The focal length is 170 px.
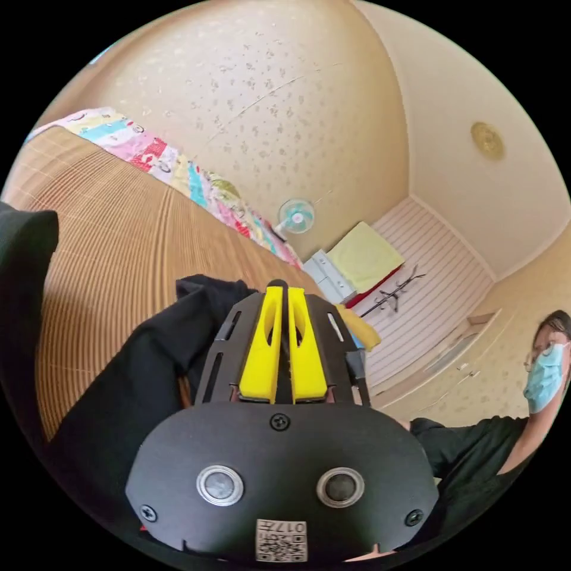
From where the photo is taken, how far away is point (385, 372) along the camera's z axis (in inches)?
83.67

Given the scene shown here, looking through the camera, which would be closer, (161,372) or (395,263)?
(161,372)

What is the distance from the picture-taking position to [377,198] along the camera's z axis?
212.3 centimetres

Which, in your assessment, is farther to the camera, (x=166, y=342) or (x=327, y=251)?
(x=327, y=251)

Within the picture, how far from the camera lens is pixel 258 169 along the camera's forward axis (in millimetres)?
1250

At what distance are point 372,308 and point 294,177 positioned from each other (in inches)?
80.24

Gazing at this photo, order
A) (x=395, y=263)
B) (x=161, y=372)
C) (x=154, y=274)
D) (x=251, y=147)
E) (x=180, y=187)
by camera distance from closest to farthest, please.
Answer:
(x=161, y=372), (x=154, y=274), (x=180, y=187), (x=251, y=147), (x=395, y=263)

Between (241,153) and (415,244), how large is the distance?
270.0cm

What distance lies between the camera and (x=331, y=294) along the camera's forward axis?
2.33m

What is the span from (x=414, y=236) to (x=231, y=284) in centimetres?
297.0

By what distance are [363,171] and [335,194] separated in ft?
1.61

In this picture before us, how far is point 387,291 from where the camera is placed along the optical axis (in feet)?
7.61

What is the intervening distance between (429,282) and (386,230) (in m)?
1.13

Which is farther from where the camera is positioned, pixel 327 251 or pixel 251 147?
pixel 327 251

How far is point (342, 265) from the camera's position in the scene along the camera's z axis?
8.082 feet

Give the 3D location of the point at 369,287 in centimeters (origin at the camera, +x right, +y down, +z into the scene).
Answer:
(116.8, -6.1, 224.4)

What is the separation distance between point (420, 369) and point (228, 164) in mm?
3258

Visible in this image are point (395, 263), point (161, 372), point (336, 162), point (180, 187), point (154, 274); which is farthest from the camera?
point (395, 263)

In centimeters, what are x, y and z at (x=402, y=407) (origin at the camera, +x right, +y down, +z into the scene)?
(106.2, 107.9, 111.2)

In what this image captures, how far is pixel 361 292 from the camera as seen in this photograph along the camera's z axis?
2286 millimetres

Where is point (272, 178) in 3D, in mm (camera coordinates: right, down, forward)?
(-149, -1074, 1372)

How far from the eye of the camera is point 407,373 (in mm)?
1898

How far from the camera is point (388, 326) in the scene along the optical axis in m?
2.22
